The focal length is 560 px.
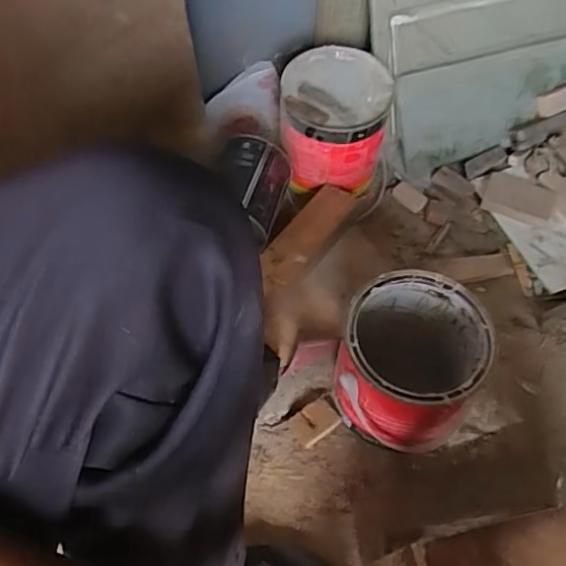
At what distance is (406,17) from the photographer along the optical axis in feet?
2.573

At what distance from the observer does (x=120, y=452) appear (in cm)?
27.3

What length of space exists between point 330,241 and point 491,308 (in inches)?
9.57

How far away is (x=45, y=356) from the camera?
0.794 ft

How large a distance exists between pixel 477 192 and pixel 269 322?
38.6 cm

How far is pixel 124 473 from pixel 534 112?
844 mm

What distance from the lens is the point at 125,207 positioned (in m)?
0.225

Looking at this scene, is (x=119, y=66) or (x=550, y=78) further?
(x=550, y=78)

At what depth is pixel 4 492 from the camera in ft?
0.892

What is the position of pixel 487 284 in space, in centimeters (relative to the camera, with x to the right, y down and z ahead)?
(28.6, 0.2, 77.8)

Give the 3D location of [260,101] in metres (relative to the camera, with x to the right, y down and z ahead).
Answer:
(-0.035, -0.291, 0.897)

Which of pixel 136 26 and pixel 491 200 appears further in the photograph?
pixel 491 200

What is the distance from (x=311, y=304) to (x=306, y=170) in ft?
0.660

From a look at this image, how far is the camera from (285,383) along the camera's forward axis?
2.302 feet

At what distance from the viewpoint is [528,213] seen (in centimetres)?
82.4

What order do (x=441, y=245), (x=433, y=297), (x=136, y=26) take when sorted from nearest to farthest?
(x=433, y=297)
(x=136, y=26)
(x=441, y=245)

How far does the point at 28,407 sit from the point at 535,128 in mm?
859

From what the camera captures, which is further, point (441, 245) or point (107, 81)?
point (441, 245)

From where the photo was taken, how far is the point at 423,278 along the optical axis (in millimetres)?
608

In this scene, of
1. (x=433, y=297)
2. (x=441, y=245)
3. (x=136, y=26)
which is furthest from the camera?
(x=441, y=245)

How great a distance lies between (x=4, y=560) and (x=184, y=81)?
0.642 metres

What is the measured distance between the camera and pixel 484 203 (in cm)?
84.2

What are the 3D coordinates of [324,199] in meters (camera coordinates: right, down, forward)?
(0.059, -0.117, 0.783)
